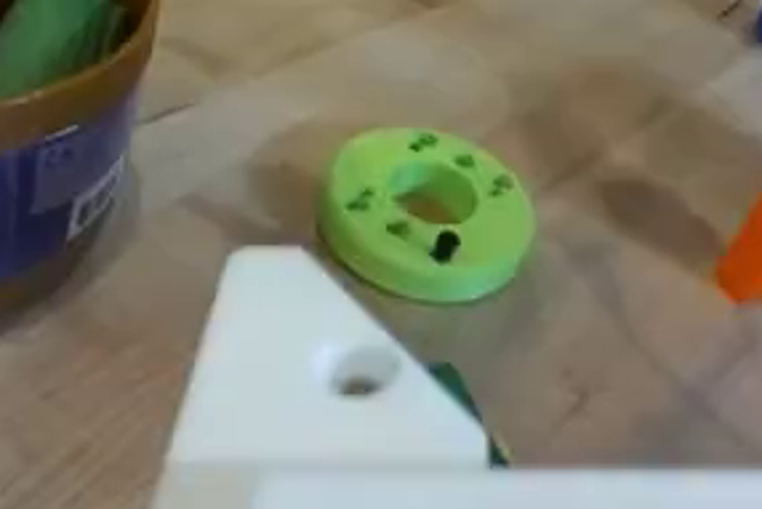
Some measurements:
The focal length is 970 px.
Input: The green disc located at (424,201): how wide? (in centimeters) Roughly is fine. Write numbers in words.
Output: nine centimetres
